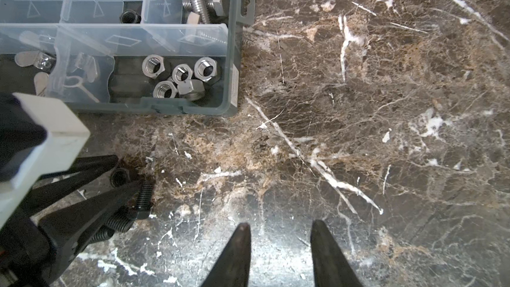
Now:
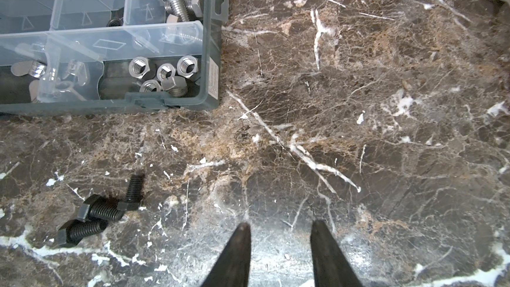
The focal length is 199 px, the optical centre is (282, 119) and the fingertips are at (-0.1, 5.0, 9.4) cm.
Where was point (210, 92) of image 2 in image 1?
[231, 100]
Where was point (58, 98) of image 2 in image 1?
[66, 96]
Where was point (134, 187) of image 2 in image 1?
[144, 194]
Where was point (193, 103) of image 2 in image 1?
[214, 113]
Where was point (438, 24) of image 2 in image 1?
[474, 41]
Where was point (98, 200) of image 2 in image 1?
[106, 204]
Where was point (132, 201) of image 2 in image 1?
[142, 208]
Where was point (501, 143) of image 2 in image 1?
out of view
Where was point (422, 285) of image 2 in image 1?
out of view
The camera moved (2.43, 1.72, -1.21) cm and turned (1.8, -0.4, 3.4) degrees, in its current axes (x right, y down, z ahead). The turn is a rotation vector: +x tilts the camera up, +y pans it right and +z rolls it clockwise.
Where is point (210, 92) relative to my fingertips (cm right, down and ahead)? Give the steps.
Same point in image 1: (231, 100)
Lens distortion: small
With the camera's turn undone = (231, 100) rotated by (-1.8, 0.4, -3.4) degrees = (232, 109)
Shift in x = 232 - 210 = 22 px
Pixels from centre = 232 - 282 = -50 px
Depth = (focal length · move right - pixels from centre · move ahead) / shift = (199 · 2.43 - (-50) · (-1.21)) / 22 = (483.57 - 60.5) / 22 = 423.07 / 22 = 19.2 cm
Right of the camera = (x - centre x) · depth / focal length = (210 - 282) · 19.2 / 199 = -6.9 cm
Down from the camera = (y - centre y) · depth / focal length = (92 - 119) · 19.2 / 199 = -2.6 cm
From the fingertips = (right, down, depth) - fingertips = (-6.9, -2.6, 19.2) - (-0.1, 5.0, 9.4) = (-6.8, -7.6, 9.8) cm
If I closed now, would that point be between the fingertips? no
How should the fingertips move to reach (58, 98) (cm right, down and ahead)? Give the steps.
Same point in image 1: (66, 96)
Lens distortion: small
With the camera's turn undone = (66, 96) rotated by (-1.8, 0.4, -3.4) degrees = (69, 115)
Shift in y = 115 - 98 = 17 px
Pixels from centre = 115 - 119 = -4 px
Depth = (focal length · move down - pixels from centre · move ahead) / shift = (199 · 1.72 - (-4) · (-1.21)) / 17 = (342.28 - 4.84) / 17 = 337.44 / 17 = 19.8 cm
Right of the camera = (x - centre x) · depth / focal length = (58 - 282) · 19.8 / 199 = -22.3 cm
Down from the camera = (y - centre y) · depth / focal length = (98 - 119) · 19.8 / 199 = -2.1 cm
From the fingertips = (right, down, depth) - fingertips = (-22.3, -2.1, 19.8) - (-0.1, 5.0, 9.4) = (-22.2, -7.1, 10.4) cm
If I closed now, would that point be between the fingertips? no
